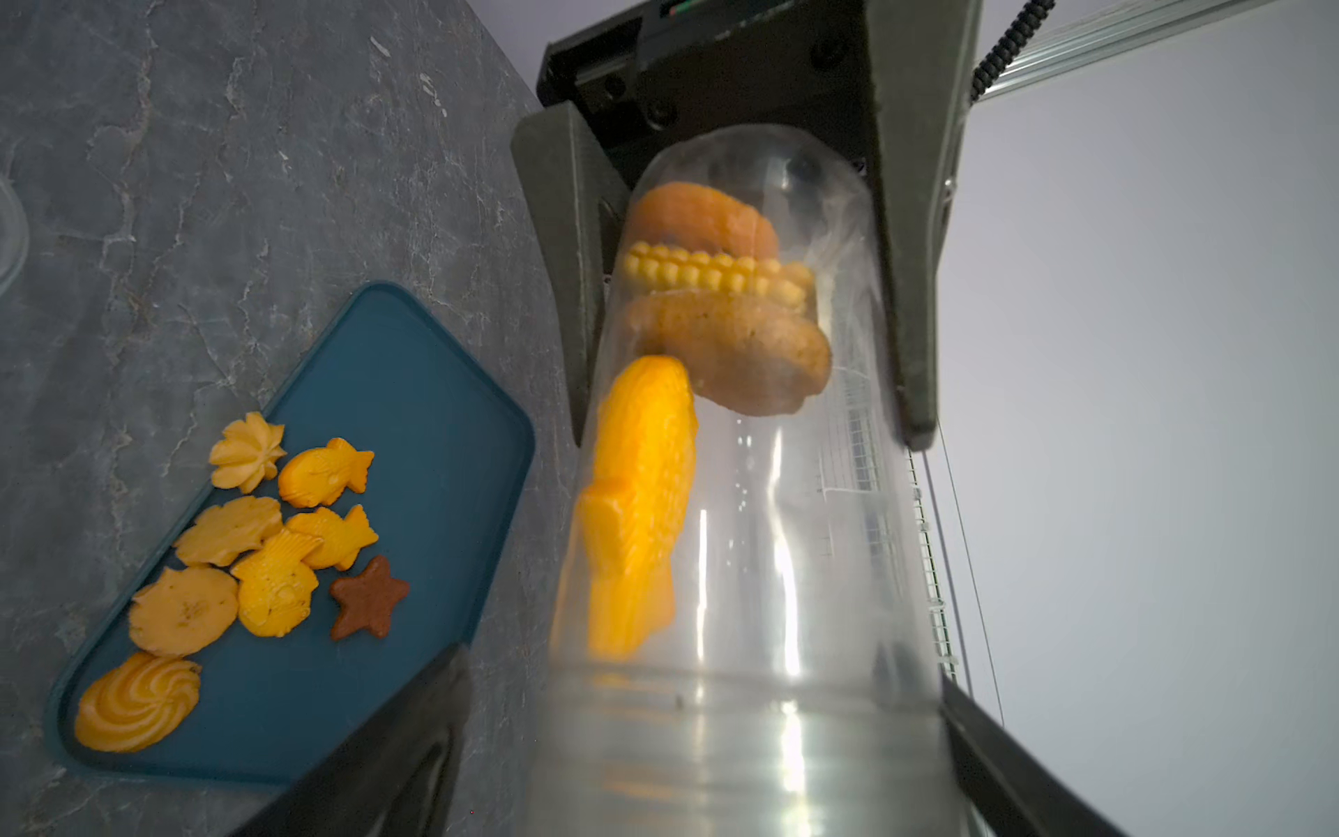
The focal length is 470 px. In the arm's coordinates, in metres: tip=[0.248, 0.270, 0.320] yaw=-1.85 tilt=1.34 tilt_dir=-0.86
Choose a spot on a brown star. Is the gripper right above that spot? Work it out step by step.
Brown star: at (369, 594)
Going straight down, the gripper lands at: (23, 666)
Offset right in the picture ≈ 0.133 m
Offset up in the picture ≈ 0.042 m
Picture right, in the arm's axes = (cos(yaw), sin(yaw)) = (cos(-1.85), sin(-1.85)) = (-0.276, -0.961)
Picture up, in the arm's axes = (-sin(yaw), cos(yaw)) = (0.961, -0.276)
Move = offset right × picture right + offset up × picture up = 0.133 × (-0.276, -0.961) + 0.042 × (0.961, -0.276) = (0.004, -0.139) m
Target = tip + move = (0.248, 0.270) + (0.004, -0.139) = (0.252, 0.131) m
Distance to move = √(0.004² + (-0.139)²) = 0.139 m
Lined up (within 0.02 m)? 0.139 ≥ 0.02, so no
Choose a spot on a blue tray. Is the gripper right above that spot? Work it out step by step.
Blue tray: at (388, 385)
Going straight down, the gripper lands at: (23, 666)
Offset right in the picture ≈ 0.109 m
Offset up in the picture ≈ 0.188 m
Picture right, in the arm's axes = (cos(yaw), sin(yaw)) = (cos(-1.85), sin(-1.85)) = (-0.276, -0.961)
Picture up, in the arm's axes = (-sin(yaw), cos(yaw)) = (0.961, -0.276)
Move = offset right × picture right + offset up × picture up = 0.109 × (-0.276, -0.961) + 0.188 × (0.961, -0.276) = (0.151, -0.157) m
Target = tip + move = (0.248, 0.270) + (0.151, -0.157) = (0.399, 0.113) m
Distance to move = √(0.151² + (-0.157)²) = 0.218 m
Lined up (within 0.02 m)? 0.218 ≥ 0.02, so no
